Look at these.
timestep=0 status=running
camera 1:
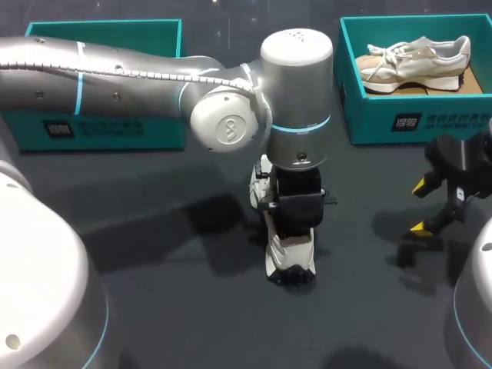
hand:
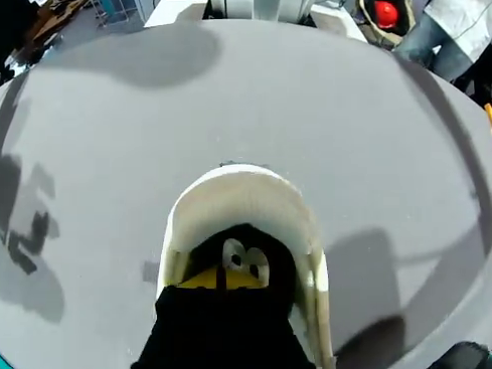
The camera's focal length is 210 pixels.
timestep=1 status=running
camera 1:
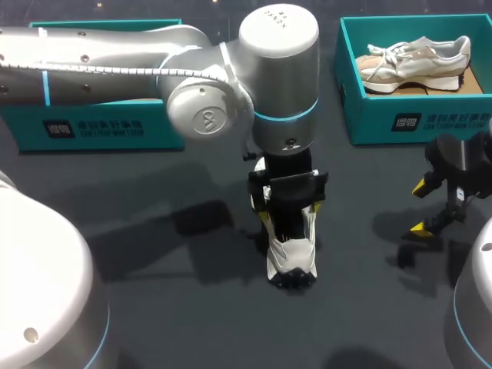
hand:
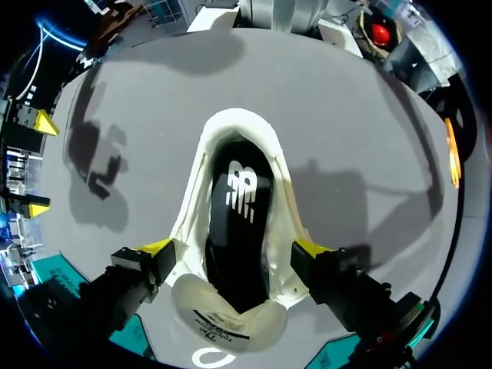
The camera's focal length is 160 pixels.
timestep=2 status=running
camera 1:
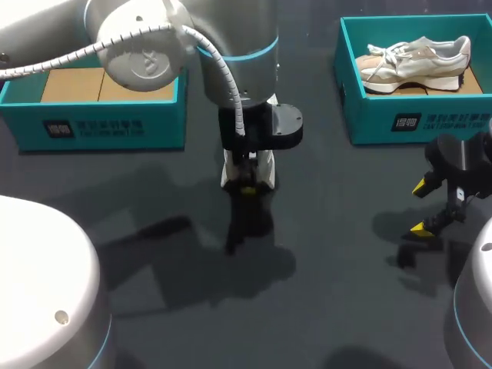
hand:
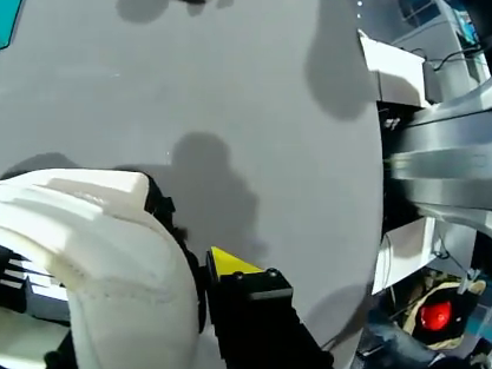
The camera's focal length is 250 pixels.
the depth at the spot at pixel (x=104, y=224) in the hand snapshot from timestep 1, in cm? 21.5
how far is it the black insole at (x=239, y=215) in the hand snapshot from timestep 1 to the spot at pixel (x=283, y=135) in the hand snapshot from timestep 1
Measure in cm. 12.0
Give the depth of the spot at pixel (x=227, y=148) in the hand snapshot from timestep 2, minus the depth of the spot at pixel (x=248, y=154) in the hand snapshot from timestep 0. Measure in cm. 12.9
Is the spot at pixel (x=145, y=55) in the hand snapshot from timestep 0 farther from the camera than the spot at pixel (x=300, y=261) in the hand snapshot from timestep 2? no
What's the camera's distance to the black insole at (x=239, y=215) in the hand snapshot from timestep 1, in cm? 15.8
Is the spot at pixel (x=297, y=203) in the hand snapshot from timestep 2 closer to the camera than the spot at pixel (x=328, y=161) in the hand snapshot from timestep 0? no
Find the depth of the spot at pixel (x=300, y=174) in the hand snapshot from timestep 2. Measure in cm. 34.7
